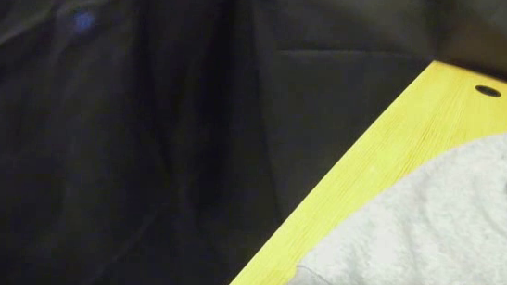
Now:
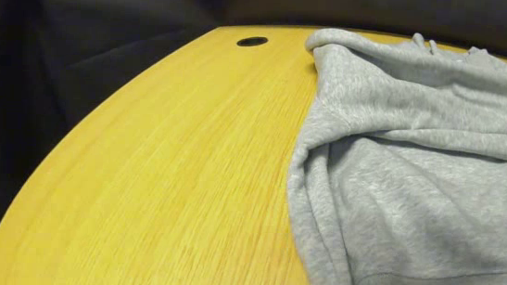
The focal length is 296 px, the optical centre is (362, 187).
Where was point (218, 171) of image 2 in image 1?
out of view
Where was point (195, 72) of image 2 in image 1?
[471, 110]
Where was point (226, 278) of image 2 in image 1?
out of view
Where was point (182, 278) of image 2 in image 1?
out of view
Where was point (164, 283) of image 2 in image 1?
out of view
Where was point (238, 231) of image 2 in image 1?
out of view
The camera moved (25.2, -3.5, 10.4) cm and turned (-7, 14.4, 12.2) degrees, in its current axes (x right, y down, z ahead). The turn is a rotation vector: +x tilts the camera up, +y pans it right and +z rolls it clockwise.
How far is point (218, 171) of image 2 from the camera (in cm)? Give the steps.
Same point in image 1: out of view, so can't triangulate
Estimated depth ~ 20.8 cm
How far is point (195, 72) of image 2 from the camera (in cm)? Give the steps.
Same point in image 1: (471, 110)
Lens distortion: too large to triangulate
Estimated depth ~ 33.0 cm
